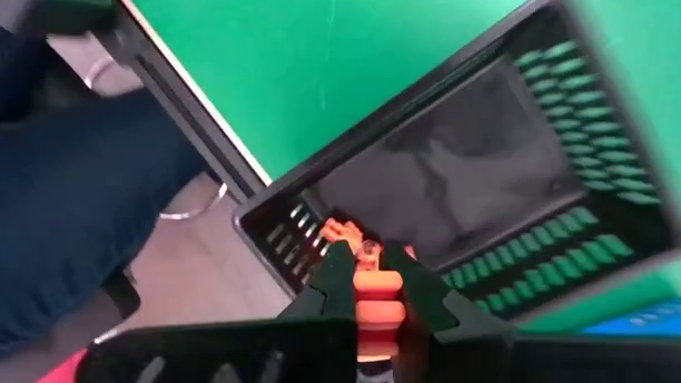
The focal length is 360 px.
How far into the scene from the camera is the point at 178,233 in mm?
1071

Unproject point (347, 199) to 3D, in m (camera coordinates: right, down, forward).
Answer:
(0.004, 0.005, 0.203)

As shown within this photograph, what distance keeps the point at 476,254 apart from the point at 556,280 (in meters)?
0.044

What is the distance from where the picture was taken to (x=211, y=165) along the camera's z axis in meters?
0.204

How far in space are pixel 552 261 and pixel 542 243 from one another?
0.042 ft

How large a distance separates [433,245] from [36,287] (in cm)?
50.9

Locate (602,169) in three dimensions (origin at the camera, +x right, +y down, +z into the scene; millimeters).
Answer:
(114, -9, 154)

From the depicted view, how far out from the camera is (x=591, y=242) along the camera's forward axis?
0.162 meters

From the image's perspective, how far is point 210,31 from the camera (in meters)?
0.188

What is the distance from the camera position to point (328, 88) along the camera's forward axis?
0.185 meters

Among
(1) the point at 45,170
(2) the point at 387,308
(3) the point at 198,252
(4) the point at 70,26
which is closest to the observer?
(2) the point at 387,308

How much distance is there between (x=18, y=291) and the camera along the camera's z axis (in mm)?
441

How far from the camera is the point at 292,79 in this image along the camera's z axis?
187mm

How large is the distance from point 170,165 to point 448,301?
473 millimetres

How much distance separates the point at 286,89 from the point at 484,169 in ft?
0.363

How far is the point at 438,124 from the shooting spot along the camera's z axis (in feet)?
0.593

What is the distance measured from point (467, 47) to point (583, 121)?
62mm

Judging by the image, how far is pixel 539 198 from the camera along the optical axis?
18.3cm

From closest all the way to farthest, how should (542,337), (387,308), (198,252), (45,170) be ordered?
1. (542,337)
2. (387,308)
3. (45,170)
4. (198,252)

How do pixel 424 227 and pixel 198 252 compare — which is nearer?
pixel 424 227

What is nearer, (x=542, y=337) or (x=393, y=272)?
(x=542, y=337)

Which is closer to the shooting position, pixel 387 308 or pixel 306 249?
pixel 387 308

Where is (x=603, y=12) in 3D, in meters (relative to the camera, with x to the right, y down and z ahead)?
(0.115, -0.078, 0.155)
